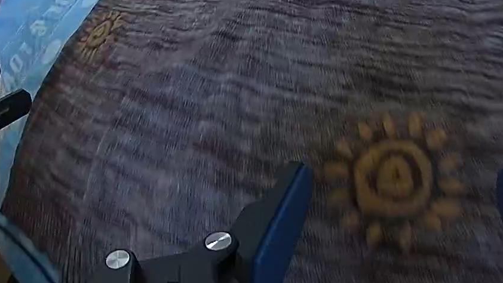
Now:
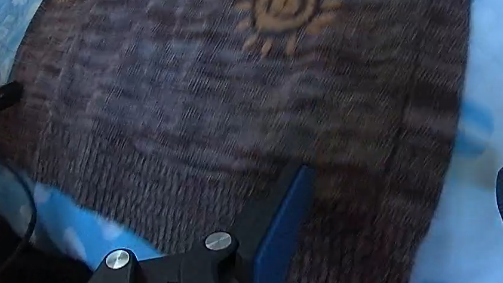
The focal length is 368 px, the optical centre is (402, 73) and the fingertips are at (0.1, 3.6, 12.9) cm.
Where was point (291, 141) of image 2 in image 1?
out of view
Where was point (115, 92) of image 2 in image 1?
[168, 239]
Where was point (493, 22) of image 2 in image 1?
out of view
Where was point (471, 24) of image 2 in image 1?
out of view
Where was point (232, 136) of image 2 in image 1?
out of view
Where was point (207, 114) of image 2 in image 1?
out of view
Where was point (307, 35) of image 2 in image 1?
[426, 229]
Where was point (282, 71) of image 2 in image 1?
[395, 267]
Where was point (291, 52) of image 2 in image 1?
[407, 247]
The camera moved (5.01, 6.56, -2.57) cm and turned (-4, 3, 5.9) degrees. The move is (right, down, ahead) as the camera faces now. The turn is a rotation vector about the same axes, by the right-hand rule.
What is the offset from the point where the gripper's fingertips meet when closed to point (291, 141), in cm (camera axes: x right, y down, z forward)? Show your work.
Match in image 1: out of view, so can't triangulate
Depth by eye ≈ 13.6 cm
Right of the camera ≈ -4.3 cm
Down from the camera ≈ 2.6 cm
From the fingertips = (right, down, depth) - fingertips = (-4.3, 2.6, 13.6) - (0.1, 3.6, 12.9) = (-4.4, -1.0, 0.7) cm
If I closed now, would that point be between the fingertips? maybe
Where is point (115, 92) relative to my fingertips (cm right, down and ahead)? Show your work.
Match in image 1: (168, 239)
Lens distortion: too large to triangulate
Depth by eye ≈ 15.5 cm
Right of the camera ≈ -15.6 cm
Down from the camera ≈ 1.0 cm
From the fingertips = (right, down, depth) - fingertips = (-15.6, 1.0, 15.5) - (0.1, 3.6, 12.9) = (-15.7, -2.6, 2.6) cm
If I closed now, would that point be between the fingertips? no
